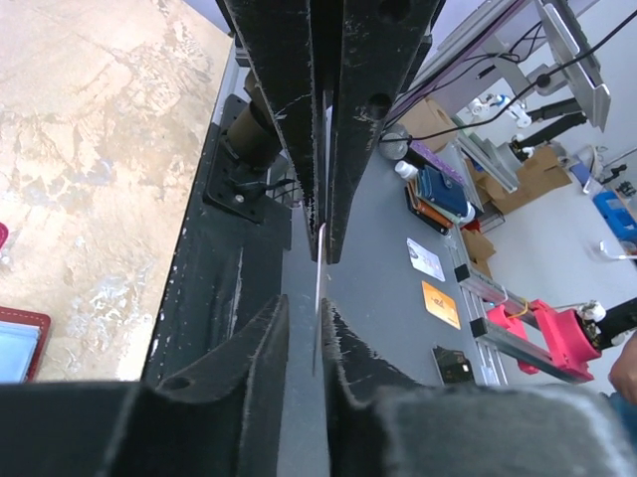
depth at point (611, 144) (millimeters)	2591
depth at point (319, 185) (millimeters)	147
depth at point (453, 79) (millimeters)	707
